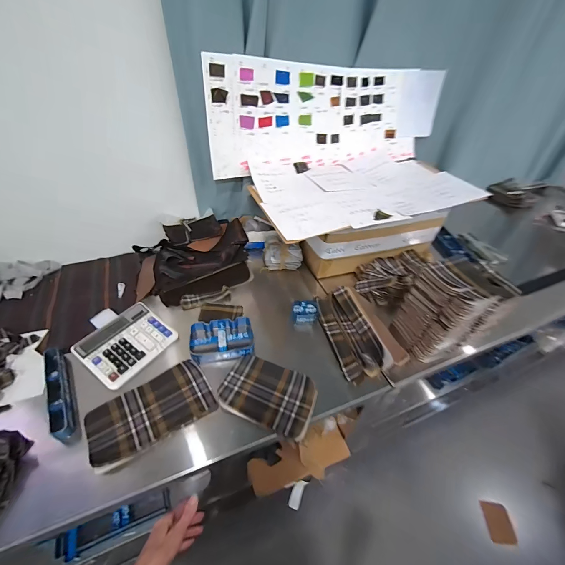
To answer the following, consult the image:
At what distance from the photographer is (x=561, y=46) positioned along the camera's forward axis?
96.7 cm

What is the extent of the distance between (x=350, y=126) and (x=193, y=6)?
0.56 meters

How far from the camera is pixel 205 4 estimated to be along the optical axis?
0.61m

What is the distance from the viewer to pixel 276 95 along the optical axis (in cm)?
81.6

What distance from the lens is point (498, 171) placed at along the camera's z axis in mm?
1265

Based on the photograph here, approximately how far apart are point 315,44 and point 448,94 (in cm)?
50.9

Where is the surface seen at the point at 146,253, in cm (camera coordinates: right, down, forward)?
(-44.6, -9.7, 92.7)

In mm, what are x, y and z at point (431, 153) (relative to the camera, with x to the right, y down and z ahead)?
(578, -501, 1095)

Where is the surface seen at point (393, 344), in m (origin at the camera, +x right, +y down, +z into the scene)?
(0.283, 0.159, 0.722)

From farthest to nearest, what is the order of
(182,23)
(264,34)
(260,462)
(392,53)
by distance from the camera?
(392,53) > (260,462) > (264,34) > (182,23)

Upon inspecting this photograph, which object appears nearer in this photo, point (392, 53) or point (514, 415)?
point (392, 53)

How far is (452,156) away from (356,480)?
1313mm

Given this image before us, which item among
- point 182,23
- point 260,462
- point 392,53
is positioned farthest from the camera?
point 392,53

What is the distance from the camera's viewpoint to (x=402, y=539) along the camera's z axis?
1.07 meters

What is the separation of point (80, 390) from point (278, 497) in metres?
0.83

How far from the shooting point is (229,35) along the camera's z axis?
0.67 metres

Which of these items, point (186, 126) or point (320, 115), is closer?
point (186, 126)

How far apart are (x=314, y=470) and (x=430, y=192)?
2.834ft

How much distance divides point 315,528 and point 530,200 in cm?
159.7

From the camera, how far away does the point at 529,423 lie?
1.39 metres

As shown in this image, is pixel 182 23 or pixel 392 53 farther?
pixel 392 53

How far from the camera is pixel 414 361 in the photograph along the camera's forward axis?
72.1 cm

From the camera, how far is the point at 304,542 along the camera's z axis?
1028 millimetres
